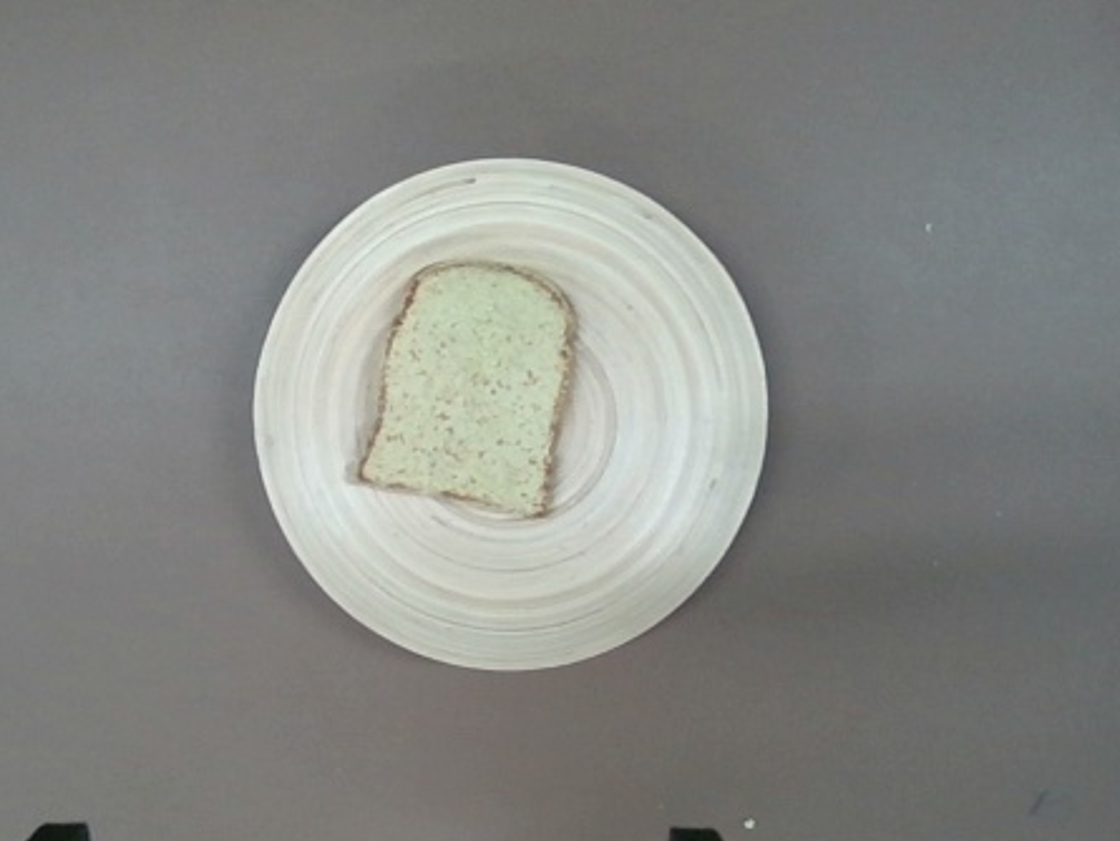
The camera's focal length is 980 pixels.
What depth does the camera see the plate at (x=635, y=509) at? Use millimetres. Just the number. 603
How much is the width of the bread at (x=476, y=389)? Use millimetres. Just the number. 114
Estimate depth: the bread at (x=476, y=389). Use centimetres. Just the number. 58.6
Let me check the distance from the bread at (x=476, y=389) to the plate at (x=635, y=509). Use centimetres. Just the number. 12.3
